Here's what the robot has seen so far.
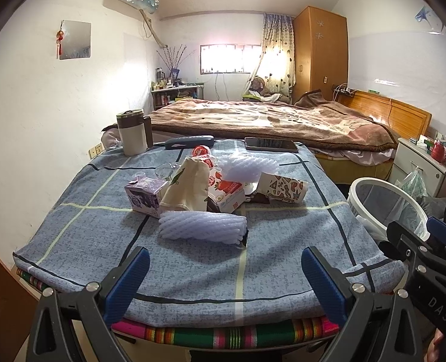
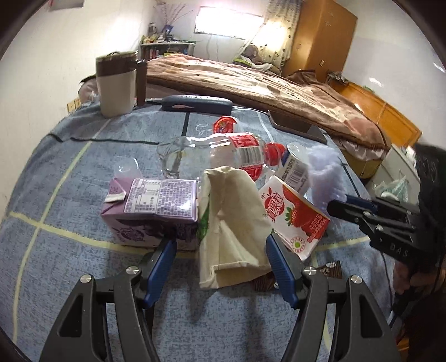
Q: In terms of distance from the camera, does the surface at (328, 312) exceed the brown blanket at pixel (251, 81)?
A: Nope
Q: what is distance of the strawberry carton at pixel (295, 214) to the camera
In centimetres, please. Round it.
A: 14 centimeters
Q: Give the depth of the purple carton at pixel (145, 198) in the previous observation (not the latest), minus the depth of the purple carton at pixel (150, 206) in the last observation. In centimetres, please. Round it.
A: 16 centimeters
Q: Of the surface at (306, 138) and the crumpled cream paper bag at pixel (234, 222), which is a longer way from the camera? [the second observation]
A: The surface at (306, 138)
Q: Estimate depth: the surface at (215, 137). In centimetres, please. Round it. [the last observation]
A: 16 centimeters
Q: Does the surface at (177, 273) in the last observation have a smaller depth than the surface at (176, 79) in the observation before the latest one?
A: Yep
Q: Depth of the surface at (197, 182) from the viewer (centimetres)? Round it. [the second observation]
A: 13 centimeters
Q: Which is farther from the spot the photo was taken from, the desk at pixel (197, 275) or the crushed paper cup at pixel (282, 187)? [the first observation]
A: The crushed paper cup
